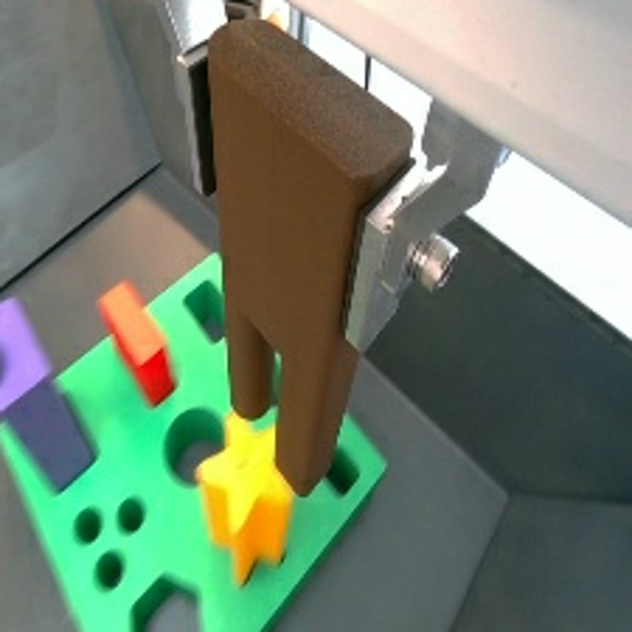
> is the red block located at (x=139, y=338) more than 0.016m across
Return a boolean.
True
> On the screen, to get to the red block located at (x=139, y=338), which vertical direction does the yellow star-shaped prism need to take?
Up.
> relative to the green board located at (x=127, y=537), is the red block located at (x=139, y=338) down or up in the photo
Up.
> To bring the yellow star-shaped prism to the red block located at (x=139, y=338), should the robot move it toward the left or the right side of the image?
Left.
